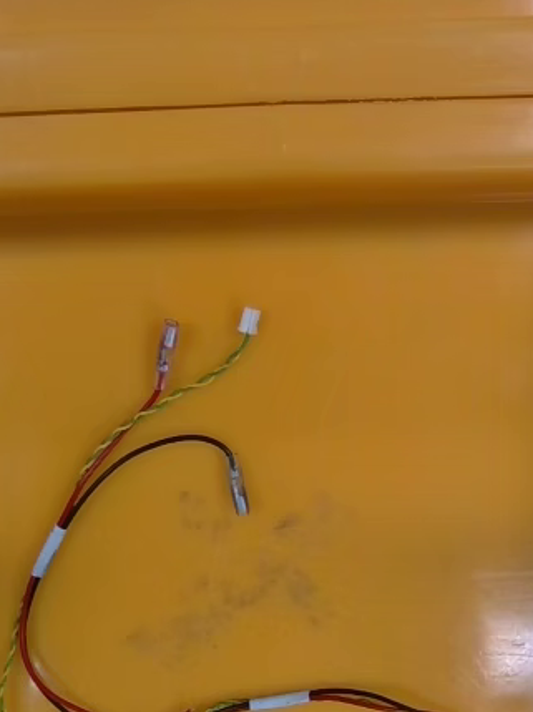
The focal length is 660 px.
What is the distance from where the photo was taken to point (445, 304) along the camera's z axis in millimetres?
224

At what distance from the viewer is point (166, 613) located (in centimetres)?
24.0

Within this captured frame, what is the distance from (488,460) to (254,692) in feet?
0.421

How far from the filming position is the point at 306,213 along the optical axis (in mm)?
214

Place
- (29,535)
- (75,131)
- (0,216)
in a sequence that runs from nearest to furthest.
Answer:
(75,131) → (0,216) → (29,535)

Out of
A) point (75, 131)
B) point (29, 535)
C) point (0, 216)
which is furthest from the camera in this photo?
point (29, 535)

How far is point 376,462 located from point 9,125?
157 millimetres

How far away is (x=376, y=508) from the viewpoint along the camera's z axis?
0.236 m

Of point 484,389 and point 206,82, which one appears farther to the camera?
point 484,389

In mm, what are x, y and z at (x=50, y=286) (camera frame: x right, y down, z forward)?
(-71, -23, 213)

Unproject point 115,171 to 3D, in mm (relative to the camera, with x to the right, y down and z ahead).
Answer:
(-34, -41, 148)

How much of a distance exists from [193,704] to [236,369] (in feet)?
0.455

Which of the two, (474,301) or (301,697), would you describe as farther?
(301,697)

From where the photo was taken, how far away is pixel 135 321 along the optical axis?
8.56 inches

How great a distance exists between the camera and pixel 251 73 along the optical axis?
5.77 inches

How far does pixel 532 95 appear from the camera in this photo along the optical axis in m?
0.151

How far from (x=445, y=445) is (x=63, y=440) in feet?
0.440

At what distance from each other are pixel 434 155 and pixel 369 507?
13.0cm

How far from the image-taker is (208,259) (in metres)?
0.215

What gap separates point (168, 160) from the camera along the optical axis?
14.8 centimetres

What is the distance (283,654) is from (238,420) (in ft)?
0.320

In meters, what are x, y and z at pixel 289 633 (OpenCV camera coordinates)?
(0.009, 0.107, 0.244)

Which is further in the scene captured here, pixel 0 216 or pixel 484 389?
pixel 484 389
